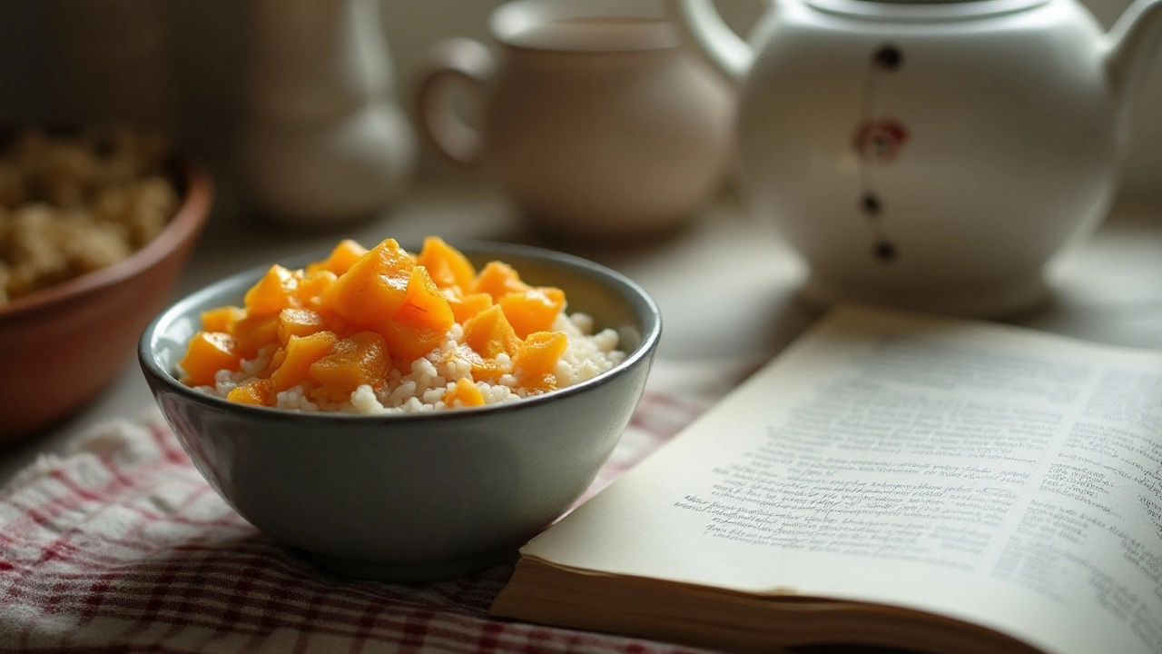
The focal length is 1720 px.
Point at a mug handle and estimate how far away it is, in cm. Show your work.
Position in the image: (437, 99)
Edges: (448, 160), (457, 38)
Span in pixels = √((457 − 448)² + (160 − 38)²) = 122 px
True span ≈ 5.3 cm
Depth = focal length × true span / span in pixels = 1720 × 5.3 / 122 = 74.7 cm
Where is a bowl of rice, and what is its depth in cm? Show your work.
Position in the image: (408, 413)
Edges: (171, 422), (640, 394)
Span in pixels = √((640 − 171)² + (422 − 394)²) = 470 px
True span ≈ 11.9 cm
Depth = focal length × true span / span in pixels = 1720 × 11.9 / 470 = 43.5 cm
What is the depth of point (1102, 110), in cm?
57.9
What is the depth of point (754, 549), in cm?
43.5
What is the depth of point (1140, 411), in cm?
50.3
